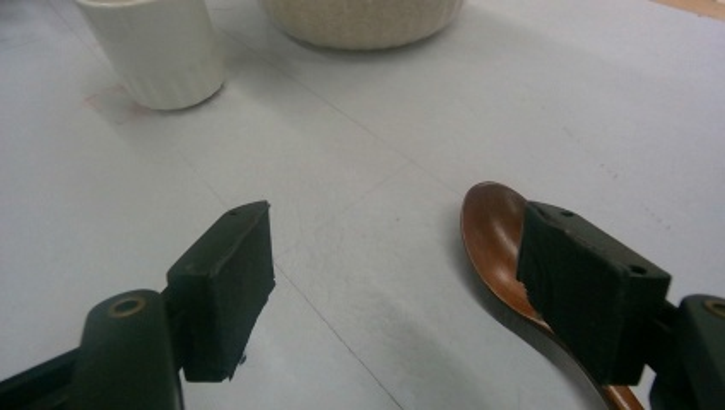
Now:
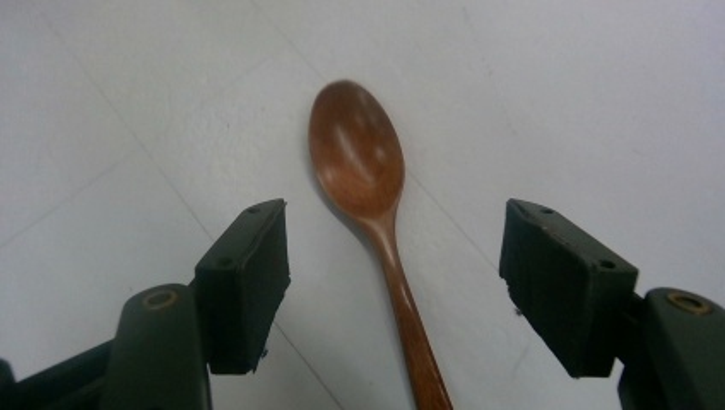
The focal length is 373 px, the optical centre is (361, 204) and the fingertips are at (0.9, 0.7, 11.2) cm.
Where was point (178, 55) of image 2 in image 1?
[305, 176]
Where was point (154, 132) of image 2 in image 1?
[284, 246]
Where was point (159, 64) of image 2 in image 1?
[287, 184]
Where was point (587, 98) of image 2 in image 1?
out of view
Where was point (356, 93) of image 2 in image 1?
[504, 191]
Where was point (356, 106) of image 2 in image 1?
[508, 201]
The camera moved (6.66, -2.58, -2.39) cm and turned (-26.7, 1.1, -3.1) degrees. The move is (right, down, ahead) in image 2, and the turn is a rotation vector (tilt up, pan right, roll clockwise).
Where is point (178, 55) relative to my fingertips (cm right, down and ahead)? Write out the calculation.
Same point in image 1: (305, 176)
Lens distortion: small
With the camera's turn undone = (305, 176) rotated by (26.7, -1.1, 3.1) degrees = (295, -24)
Disparity in x = 295 - 178 = 117 px
Pixels from centre = 295 - 361 = -66 px
Depth = (focal length * move right - pixels from centre * move ahead) / disparity = (373 * 6.66 - (-66) * (-2.39)) / 117 = (2484.18 - 157.74) / 117 = 2326.44 / 117 = 19.9 cm
Right of the camera = (x - centre x) * depth / focal length = (178 - 361) * 19.9 / 373 = -9.8 cm
Down from the camera = (y - centre y) * depth / focal length = (55 - 204) * 19.9 / 373 = -7.9 cm
From the fingertips = (right, down, depth) - fingertips = (-9.8, -7.9, 19.9) - (0.9, 0.7, 11.2) = (-10.7, -8.6, 8.7) cm
Between the fingers? no
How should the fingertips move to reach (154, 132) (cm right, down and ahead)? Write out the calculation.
Same point in image 1: (284, 246)
Lens distortion: small
With the camera's turn undone = (284, 246) rotated by (26.7, -1.1, 3.1) degrees = (274, 61)
Disparity in x = 274 - 154 = 120 px
Pixels from centre = 274 - 361 = -87 px
Depth = (focal length * move right - pixels from centre * move ahead) / disparity = (373 * 6.66 - (-87) * (-2.39)) / 120 = (2484.18 - 207.93) / 120 = 2276.25 / 120 = 19.0 cm
Right of the camera = (x - centre x) * depth / focal length = (154 - 361) * 19.0 / 373 = -10.5 cm
Down from the camera = (y - centre y) * depth / focal length = (132 - 204) * 19.0 / 373 = -3.7 cm
From the fingertips = (right, down, depth) - fingertips = (-10.5, -3.7, 19.0) - (0.9, 0.7, 11.2) = (-11.4, -4.4, 7.8) cm
Between the fingers? no
